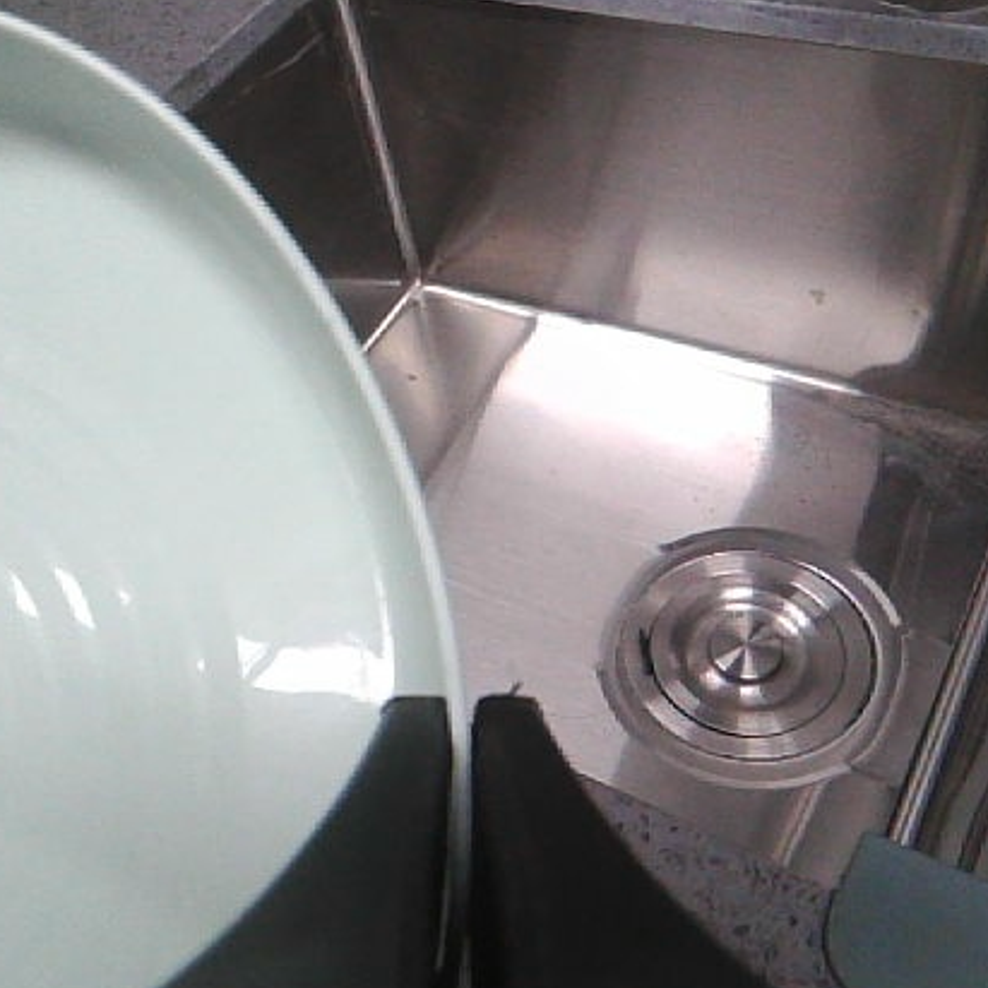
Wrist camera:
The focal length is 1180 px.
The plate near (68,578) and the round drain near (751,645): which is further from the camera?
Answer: round drain
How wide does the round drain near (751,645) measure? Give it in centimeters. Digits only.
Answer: 12.6
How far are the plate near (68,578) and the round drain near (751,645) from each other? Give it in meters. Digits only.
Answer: 0.438
